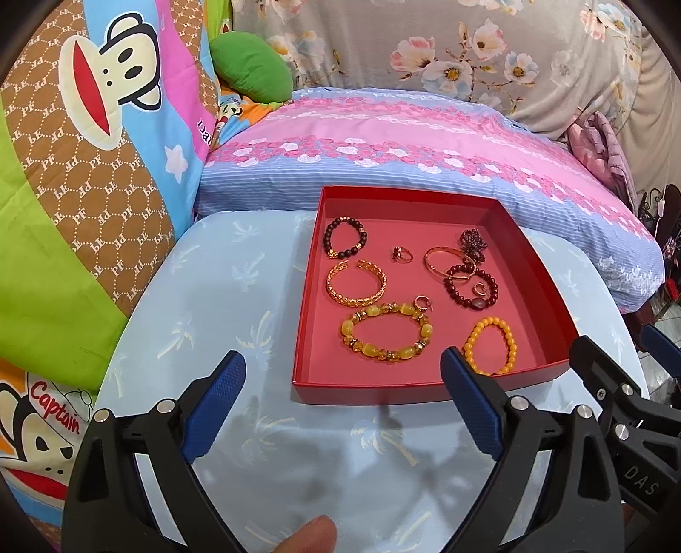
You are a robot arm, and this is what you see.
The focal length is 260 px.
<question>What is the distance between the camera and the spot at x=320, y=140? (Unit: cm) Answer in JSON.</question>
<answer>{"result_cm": 45.5}</answer>
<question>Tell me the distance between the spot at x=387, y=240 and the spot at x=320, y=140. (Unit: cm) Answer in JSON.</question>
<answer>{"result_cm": 27.8}</answer>
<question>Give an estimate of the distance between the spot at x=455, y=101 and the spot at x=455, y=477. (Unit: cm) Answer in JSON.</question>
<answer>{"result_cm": 116.4}</answer>
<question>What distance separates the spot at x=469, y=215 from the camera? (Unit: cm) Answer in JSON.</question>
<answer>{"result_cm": 32.5}</answer>
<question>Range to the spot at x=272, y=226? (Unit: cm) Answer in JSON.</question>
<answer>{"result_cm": 33.2}</answer>
